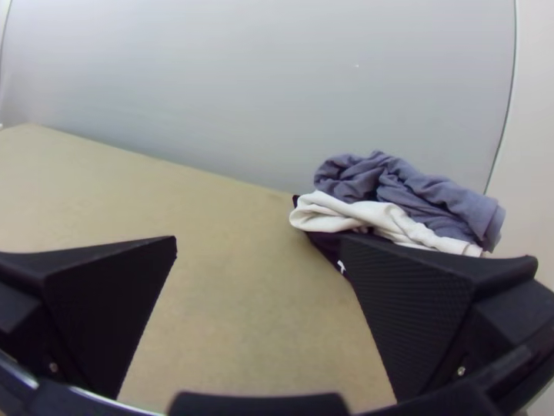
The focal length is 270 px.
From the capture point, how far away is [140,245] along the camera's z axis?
0.251 ft

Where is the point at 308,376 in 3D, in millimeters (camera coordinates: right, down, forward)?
(30, 148, 197)

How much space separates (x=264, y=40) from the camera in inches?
19.64

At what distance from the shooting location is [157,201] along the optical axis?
15.92 inches

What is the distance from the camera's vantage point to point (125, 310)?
68 mm

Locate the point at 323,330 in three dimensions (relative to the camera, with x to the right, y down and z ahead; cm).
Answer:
(4.9, 12.7, 25.1)

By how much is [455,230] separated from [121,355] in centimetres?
29.1

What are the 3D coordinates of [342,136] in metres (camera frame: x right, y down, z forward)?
(0.150, -0.159, 0.576)

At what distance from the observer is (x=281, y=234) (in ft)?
1.35

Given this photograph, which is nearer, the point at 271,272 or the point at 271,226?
the point at 271,272

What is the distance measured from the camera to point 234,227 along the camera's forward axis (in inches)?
15.72

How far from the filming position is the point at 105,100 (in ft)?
1.86

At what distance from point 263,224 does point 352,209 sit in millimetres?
161

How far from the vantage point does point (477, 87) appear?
489 mm

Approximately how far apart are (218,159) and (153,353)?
499 mm

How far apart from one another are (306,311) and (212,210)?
0.771 feet

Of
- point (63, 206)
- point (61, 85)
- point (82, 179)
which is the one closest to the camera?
point (63, 206)

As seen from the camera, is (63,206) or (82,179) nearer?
(63,206)

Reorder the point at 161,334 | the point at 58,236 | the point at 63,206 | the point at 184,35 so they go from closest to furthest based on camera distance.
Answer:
1. the point at 161,334
2. the point at 58,236
3. the point at 63,206
4. the point at 184,35

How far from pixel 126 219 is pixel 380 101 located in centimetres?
55.9

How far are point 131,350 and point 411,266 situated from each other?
0.09 m

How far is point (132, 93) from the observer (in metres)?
0.56
